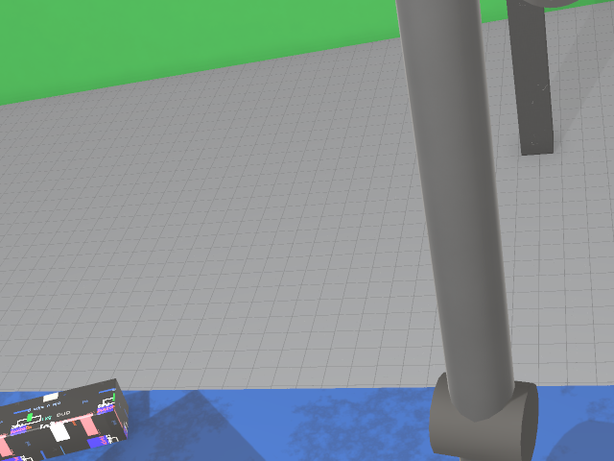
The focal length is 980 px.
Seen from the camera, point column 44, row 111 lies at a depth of 136 in.
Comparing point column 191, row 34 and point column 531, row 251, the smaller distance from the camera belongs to point column 531, row 251.
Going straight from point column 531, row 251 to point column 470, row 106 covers 70 in.
